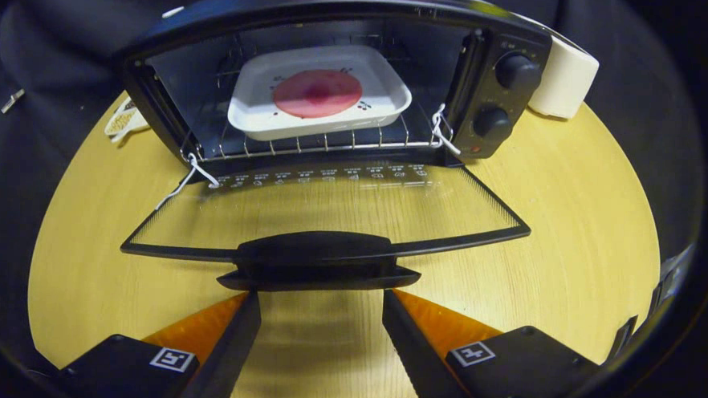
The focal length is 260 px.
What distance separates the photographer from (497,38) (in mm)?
134

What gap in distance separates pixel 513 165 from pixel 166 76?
0.385 meters

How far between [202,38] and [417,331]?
0.216 m

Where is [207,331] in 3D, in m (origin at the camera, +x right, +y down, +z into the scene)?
(-0.063, 0.070, 0.090)

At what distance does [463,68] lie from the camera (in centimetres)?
17.2

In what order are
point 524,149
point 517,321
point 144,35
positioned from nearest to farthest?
point 144,35 → point 517,321 → point 524,149

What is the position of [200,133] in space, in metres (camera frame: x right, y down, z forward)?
(-0.147, -0.072, 0.215)

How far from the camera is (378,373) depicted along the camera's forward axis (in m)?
0.175

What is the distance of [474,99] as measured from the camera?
0.194 m

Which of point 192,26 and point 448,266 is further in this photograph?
point 448,266

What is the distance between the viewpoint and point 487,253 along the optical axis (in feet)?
0.771

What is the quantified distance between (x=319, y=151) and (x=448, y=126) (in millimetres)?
128

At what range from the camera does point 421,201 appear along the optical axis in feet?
0.869

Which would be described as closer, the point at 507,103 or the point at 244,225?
the point at 507,103

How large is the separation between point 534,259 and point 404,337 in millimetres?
206

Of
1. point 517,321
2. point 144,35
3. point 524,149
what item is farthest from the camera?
point 524,149

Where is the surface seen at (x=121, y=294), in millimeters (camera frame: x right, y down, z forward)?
(-261, 134, 193)

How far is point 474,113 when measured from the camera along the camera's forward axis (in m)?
0.210

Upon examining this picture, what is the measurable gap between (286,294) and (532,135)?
40.6 cm

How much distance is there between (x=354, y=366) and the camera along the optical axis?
17.9cm

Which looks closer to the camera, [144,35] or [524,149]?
[144,35]

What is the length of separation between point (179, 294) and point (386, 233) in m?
0.218

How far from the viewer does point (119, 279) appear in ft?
0.663
